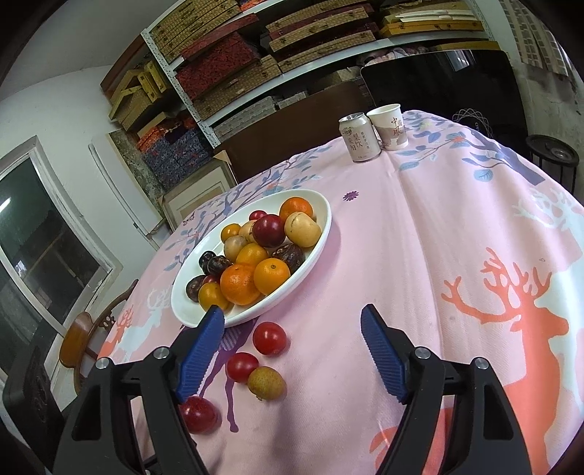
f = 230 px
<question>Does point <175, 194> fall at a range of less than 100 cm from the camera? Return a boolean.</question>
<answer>False</answer>
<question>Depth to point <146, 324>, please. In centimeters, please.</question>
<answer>Roughly 33 cm from the viewpoint.</answer>
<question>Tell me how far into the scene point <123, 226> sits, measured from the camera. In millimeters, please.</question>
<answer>Estimated at 1165 mm.</answer>
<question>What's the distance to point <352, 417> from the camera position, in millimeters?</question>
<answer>The depth is 116 mm.</answer>
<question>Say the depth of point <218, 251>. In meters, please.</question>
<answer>0.37 m, roughly.</answer>
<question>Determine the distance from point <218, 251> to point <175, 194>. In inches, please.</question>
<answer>~49 in</answer>
